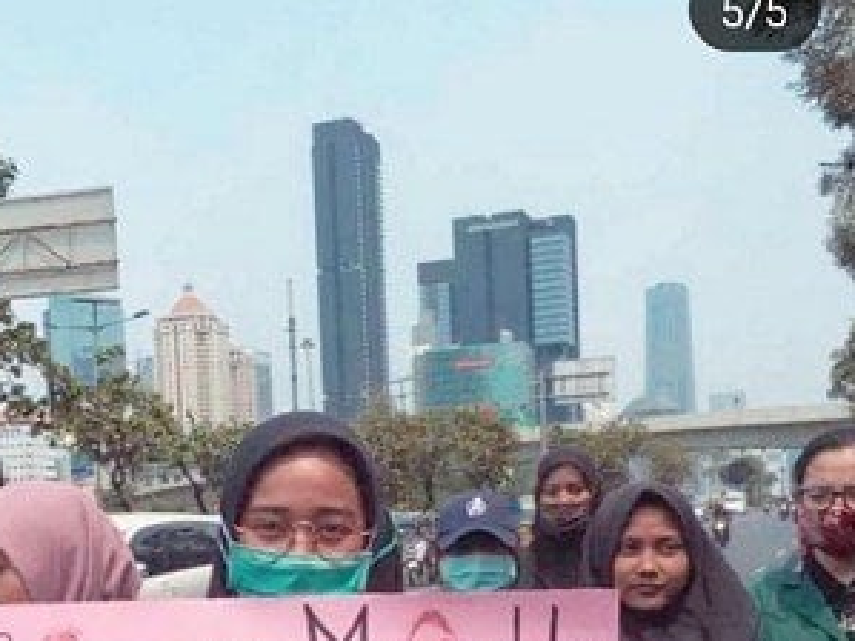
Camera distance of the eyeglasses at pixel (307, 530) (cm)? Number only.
196
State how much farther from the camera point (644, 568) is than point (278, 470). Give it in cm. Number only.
48
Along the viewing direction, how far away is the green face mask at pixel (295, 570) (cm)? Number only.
196
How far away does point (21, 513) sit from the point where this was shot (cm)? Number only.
208
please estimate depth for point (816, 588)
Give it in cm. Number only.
268
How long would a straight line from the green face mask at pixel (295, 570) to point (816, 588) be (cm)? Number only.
102
